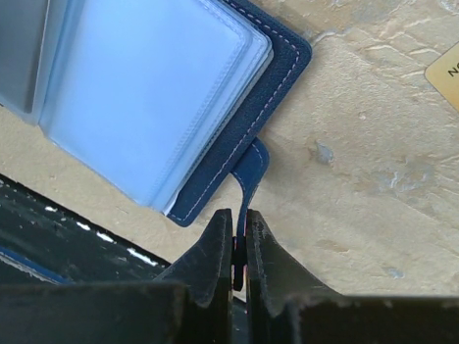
(1) If only the left half of the picture were kept, would the wallet be cropped out?
Solution: no
(2) If you ran np.flipud on the photo, which side would the wallet appear on, right or left?
Solution: left
